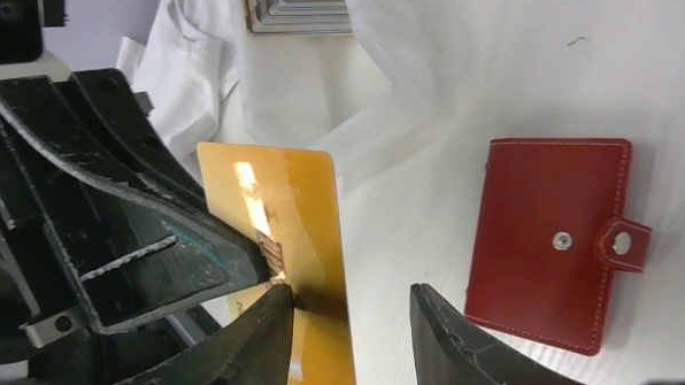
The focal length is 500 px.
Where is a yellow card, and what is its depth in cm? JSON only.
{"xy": [270, 189], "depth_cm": 14.4}
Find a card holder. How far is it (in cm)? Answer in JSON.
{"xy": [559, 239], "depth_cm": 24.7}
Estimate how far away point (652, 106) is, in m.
0.238
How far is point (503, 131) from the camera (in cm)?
29.4
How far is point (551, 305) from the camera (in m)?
0.247
